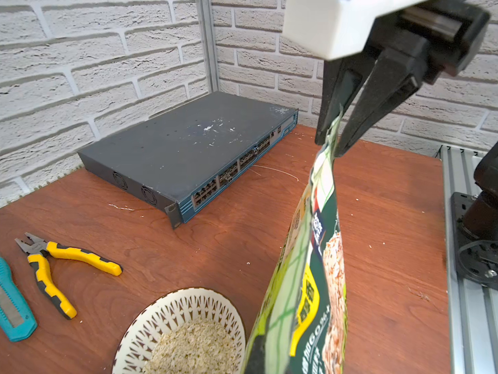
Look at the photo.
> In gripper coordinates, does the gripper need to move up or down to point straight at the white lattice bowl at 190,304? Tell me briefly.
Go down.
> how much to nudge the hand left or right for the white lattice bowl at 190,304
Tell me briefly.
Approximately 0.087 meters left.
